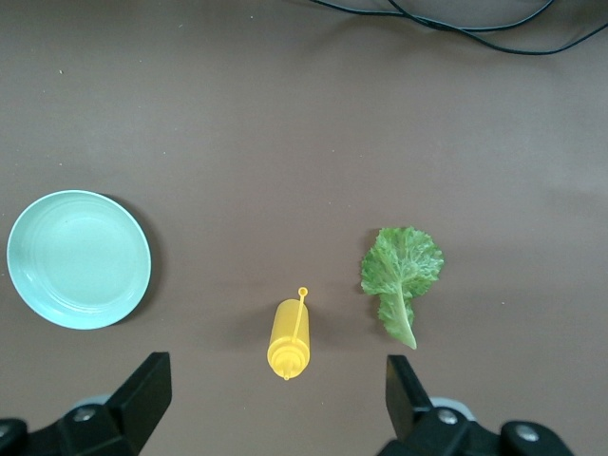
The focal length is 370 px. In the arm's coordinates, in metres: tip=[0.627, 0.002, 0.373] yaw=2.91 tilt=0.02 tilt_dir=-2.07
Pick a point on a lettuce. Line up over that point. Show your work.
Lettuce: pixel (402, 275)
Spot straight below the gripper: (294, 246)
Gap right in the image ≈ 0.153 m
Gap up in the image ≈ -0.043 m
Image right, in the arm's axes = (cos(yaw), sin(yaw)) = (cos(2.91), sin(2.91)) = (-0.973, 0.230)
Image up, in the arm's axes = (-sin(yaw), cos(yaw)) = (-0.230, -0.973)
Move = gap right · image right + gap up · image up = 0.153 · (-0.973, 0.230) + (-0.043) · (-0.230, -0.973) = (-0.139, 0.077) m
Goal = tip + move = (0.627, 0.002) + (-0.139, 0.077) = (0.488, 0.079) m
Length of the move = √((-0.139)² + 0.077²) = 0.159 m
Lined up to begin with (within 0.02 m)? 0.159 ≥ 0.02, so no
